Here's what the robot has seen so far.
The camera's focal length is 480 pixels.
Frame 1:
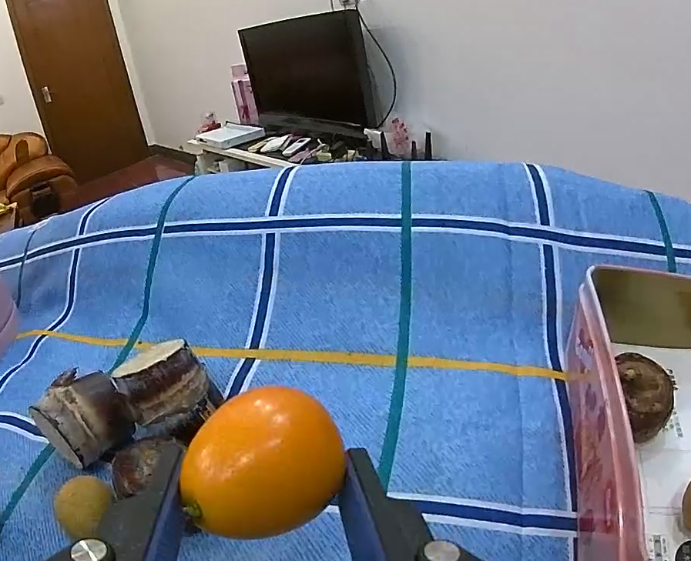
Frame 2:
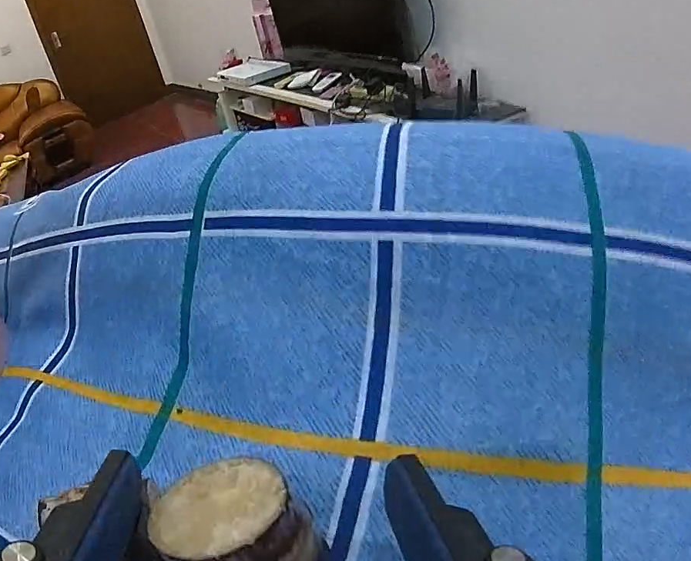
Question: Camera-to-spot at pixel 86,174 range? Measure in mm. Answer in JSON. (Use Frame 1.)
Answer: {"estimate_mm": 3853}

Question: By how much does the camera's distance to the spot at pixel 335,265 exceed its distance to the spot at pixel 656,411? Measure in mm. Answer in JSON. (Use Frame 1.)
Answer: {"estimate_mm": 102}

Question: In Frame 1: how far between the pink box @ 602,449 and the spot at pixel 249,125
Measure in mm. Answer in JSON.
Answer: {"estimate_mm": 2429}

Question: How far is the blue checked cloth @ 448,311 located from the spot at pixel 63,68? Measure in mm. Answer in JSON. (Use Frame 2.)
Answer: {"estimate_mm": 4403}

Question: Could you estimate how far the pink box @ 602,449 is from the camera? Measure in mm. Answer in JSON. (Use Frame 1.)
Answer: {"estimate_mm": 137}

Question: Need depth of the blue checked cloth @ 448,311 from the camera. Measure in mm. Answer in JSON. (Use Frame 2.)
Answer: {"estimate_mm": 162}

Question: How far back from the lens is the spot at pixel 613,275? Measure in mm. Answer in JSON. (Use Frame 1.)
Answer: {"estimate_mm": 198}

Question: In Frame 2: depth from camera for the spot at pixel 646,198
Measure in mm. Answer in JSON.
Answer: {"estimate_mm": 153}

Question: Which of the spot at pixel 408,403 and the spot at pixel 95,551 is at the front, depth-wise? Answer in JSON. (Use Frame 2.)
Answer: {"estimate": "spot at pixel 95,551"}

